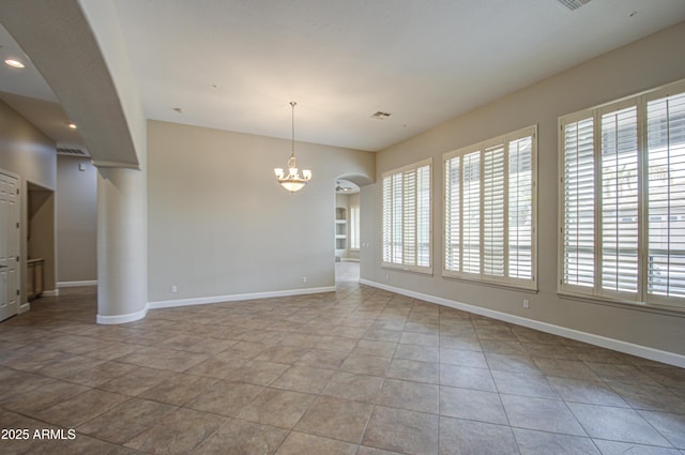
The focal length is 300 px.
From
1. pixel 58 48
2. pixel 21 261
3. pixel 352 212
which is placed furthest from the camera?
pixel 352 212

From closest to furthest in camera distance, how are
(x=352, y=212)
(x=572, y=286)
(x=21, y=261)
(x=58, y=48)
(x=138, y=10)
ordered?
(x=58, y=48) → (x=138, y=10) → (x=572, y=286) → (x=21, y=261) → (x=352, y=212)

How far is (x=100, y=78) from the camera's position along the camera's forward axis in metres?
2.91

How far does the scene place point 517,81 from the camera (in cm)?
443

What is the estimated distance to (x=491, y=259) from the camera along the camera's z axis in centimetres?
504

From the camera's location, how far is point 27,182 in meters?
5.97

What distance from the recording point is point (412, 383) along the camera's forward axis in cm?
291

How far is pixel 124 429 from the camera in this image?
2250mm

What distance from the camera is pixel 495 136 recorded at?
16.6 ft

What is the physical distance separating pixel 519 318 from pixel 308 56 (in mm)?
4774

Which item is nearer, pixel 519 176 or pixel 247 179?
pixel 519 176

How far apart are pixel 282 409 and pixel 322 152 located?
5.94m

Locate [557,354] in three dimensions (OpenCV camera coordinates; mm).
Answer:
(2505, 1487, 3557)

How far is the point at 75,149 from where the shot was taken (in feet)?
25.0

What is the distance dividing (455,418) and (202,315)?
4427 mm

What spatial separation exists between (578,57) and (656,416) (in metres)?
3.90

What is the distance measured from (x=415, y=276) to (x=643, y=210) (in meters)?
3.97

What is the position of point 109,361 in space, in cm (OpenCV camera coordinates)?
(-264, 152, 345)

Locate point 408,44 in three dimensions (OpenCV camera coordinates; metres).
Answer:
(0.76, -2.12, 3.52)

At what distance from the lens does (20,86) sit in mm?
4461

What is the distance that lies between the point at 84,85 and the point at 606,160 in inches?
227

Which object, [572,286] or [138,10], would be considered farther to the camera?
[572,286]
